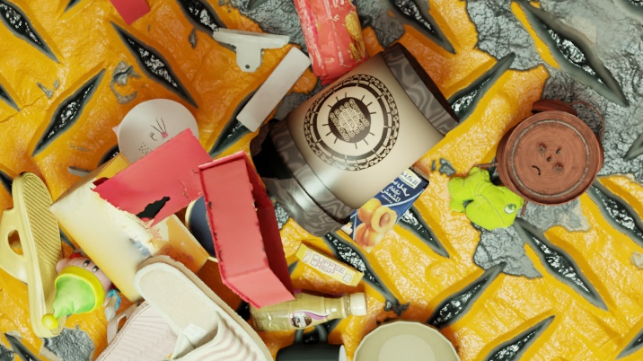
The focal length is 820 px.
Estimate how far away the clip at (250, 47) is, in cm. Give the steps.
Edges: (212, 34), (288, 43)
Real size: about 10.6 cm
Size in the image = sqrt((288 - 212)^2 + (43 - 34)^2) = 77 px
Distance from the camera = focal length * real size / size in the image = 820 * 10.6 / 77 = 112.9 cm
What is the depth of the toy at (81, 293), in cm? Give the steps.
Edges: (59, 260), (58, 326)
Real size: about 9.7 cm
Size in the image = sqrt((59 - 58)^2 + (326 - 260)^2) = 66 px
Distance from the camera = focal length * real size / size in the image = 820 * 9.7 / 66 = 120.5 cm
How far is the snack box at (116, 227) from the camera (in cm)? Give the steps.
Edges: (99, 167), (194, 271)
Real size: about 19.9 cm
Size in the image = sqrt((194 - 99)^2 + (271 - 167)^2) = 141 px
Distance from the camera = focal length * real size / size in the image = 820 * 19.9 / 141 = 115.7 cm
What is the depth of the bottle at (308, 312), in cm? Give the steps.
Edges: (252, 321), (365, 296)
Real size: about 16.7 cm
Size in the image = sqrt((365 - 252)^2 + (321 - 296)^2) = 116 px
Distance from the camera = focal length * real size / size in the image = 820 * 16.7 / 116 = 118.1 cm
